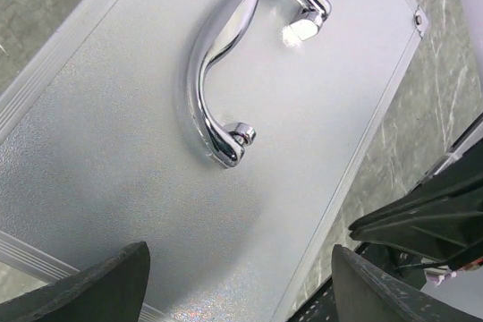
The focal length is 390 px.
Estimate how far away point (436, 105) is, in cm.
55.4
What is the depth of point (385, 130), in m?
0.489
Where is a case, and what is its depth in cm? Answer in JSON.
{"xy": [77, 174], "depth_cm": 13.6}
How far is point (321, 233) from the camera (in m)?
0.208
